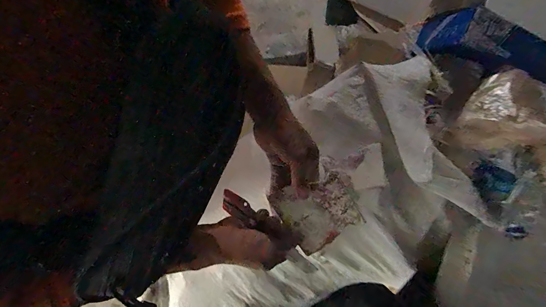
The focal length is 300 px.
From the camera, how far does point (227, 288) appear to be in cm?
58.5

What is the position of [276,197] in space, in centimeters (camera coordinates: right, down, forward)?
(0.5, 6.5, 44.6)

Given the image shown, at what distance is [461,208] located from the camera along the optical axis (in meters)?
0.570

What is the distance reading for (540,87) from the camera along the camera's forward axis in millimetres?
592

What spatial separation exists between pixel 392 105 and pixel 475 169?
0.654 ft

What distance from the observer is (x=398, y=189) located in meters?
0.558

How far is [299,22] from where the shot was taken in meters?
1.536

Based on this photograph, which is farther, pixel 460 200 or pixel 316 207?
pixel 460 200

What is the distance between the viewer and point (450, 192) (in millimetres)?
561

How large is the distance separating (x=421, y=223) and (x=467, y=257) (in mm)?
291

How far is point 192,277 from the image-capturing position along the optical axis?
58.5 cm

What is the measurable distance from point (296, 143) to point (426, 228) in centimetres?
34.4

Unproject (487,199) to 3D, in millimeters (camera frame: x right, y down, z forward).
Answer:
(407, 87, 571)

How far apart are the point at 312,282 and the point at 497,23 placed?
0.640 m

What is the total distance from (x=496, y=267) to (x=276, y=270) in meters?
0.554

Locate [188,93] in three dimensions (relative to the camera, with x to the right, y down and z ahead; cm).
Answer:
(-11.4, -8.1, 40.4)

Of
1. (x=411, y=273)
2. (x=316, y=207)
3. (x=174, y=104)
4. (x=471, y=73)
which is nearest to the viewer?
(x=174, y=104)

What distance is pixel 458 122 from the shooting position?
580mm

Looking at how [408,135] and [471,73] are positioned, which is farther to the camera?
[471,73]

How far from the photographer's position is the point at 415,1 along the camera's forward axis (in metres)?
1.598

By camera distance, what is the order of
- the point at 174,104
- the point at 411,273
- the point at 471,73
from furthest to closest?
the point at 471,73 > the point at 411,273 > the point at 174,104

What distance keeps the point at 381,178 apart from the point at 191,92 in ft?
1.214

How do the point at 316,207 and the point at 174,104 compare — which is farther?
the point at 316,207
